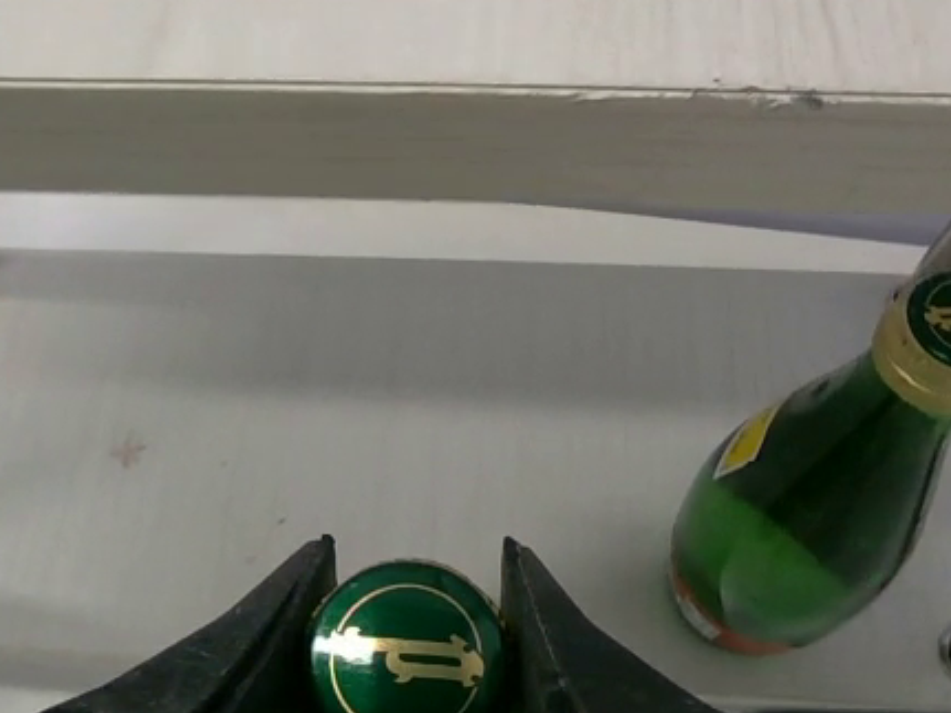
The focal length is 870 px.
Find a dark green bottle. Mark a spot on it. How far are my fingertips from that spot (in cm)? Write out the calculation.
Where the fingertips would meet: pixel (417, 564), depth ≈ 14.9 cm
Dark green bottle: pixel (799, 517), depth ≈ 24.3 cm
Forward = object depth − fingertip depth = 24.3 − 14.9 = 9.4 cm
Right of the fingertips ≈ 10.4 cm
Down from the fingertips ≈ -0.1 cm
Straight-line distance = √(forward² + right² + down²) = √(9.4² + 10.4² + (-0.1)²) = 14.0 cm
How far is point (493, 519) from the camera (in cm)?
35.6
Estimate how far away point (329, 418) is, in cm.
37.8
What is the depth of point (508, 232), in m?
0.486
